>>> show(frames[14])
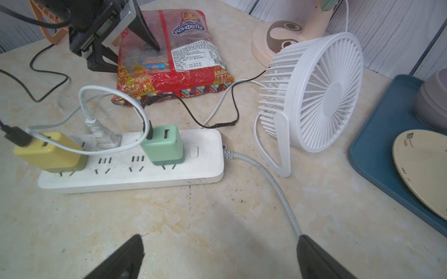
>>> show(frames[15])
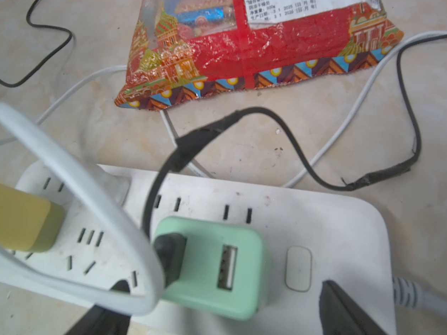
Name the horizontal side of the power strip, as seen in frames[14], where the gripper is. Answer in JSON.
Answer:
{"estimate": "right"}
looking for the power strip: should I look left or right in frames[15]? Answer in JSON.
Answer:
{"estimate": "right"}
